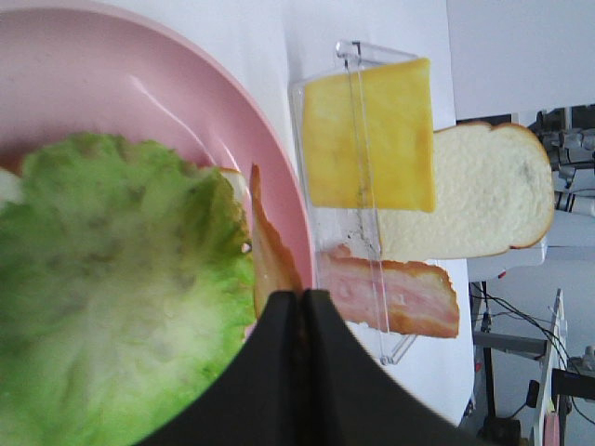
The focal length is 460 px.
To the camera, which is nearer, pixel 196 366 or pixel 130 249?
pixel 130 249

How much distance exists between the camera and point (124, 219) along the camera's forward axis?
15.3 cm

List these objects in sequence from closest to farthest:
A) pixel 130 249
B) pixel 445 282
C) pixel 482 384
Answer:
pixel 130 249 → pixel 445 282 → pixel 482 384

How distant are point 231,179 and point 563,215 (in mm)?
1571

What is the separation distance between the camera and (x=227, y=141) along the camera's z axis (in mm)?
214

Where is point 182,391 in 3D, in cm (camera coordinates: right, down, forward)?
(-4.3, 7.1, 17.4)

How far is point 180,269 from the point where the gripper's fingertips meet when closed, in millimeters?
67

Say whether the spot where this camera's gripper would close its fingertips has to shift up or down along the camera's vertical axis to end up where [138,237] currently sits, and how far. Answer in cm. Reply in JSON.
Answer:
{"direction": "up", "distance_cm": 2.0}

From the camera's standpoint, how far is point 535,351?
2546 millimetres

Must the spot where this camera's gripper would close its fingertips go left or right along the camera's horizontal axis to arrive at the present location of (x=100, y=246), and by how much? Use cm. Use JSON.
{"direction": "left", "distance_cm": 6.1}

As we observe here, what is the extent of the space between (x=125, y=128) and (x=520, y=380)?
3984mm

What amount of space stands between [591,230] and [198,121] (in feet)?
5.244

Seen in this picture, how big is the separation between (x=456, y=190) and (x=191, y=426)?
324mm

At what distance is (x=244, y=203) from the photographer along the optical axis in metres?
0.220

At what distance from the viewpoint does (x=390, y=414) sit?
66 mm

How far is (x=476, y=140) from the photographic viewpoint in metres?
0.345

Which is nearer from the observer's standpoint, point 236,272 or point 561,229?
point 236,272

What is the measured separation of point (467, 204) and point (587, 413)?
8.192ft

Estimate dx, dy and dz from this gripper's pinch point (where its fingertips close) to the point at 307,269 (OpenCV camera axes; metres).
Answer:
(0.006, 0.004, 0.122)

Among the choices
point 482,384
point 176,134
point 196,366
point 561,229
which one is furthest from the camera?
point 482,384

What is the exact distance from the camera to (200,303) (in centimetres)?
18.2

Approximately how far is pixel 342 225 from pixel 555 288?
3.295 m

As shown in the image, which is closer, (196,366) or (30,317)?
(30,317)

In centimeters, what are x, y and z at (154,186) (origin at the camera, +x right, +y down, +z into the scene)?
(-5.0, -0.6, 16.4)

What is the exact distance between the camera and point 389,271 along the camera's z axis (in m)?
0.276

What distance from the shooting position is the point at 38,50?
0.483 feet

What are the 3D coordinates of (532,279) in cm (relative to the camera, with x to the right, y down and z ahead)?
(160.3, 52.1, 313.7)
